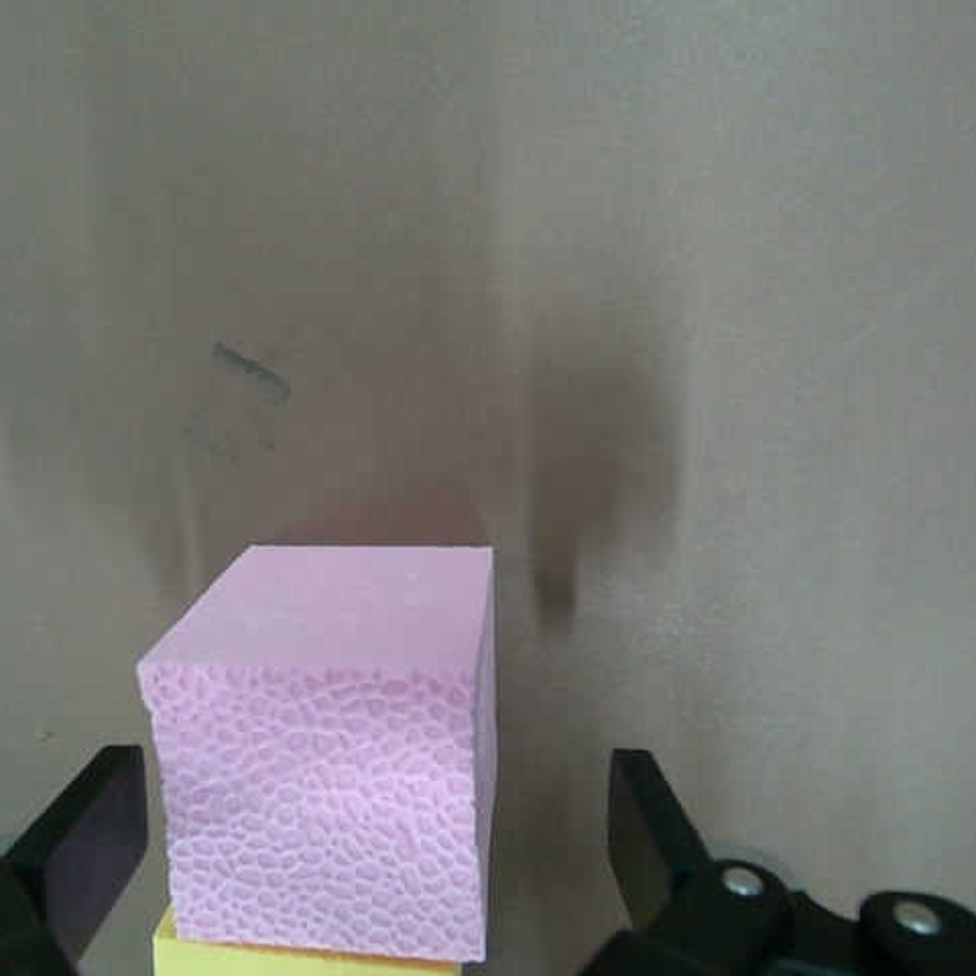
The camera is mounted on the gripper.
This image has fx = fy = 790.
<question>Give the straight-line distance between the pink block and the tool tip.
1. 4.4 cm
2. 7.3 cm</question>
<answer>1</answer>
